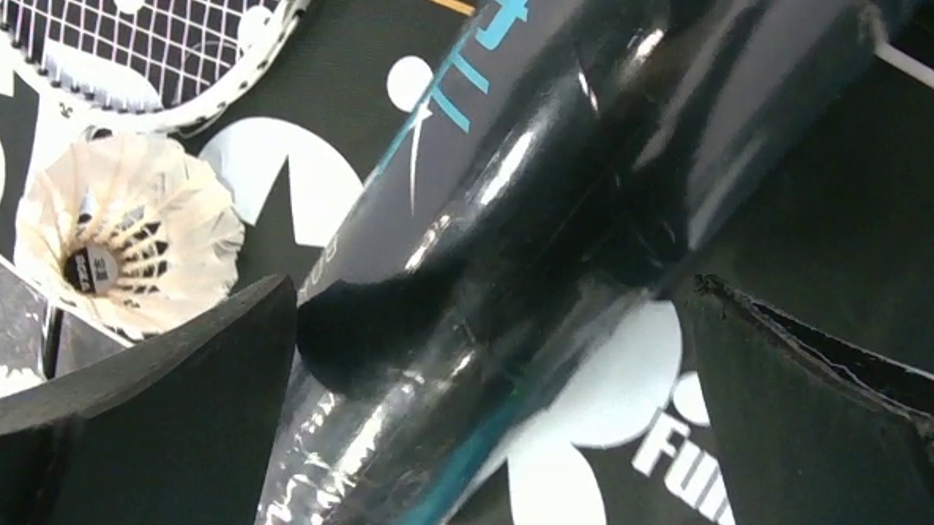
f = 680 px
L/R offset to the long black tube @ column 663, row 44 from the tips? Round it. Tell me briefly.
Should be 3 centimetres to the right.

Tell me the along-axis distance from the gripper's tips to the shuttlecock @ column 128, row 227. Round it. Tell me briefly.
Roughly 5 centimetres ahead of the tips.

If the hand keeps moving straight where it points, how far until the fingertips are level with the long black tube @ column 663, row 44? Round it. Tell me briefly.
The long black tube @ column 663, row 44: 1 centimetre.

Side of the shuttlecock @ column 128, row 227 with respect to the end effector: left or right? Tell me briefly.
left

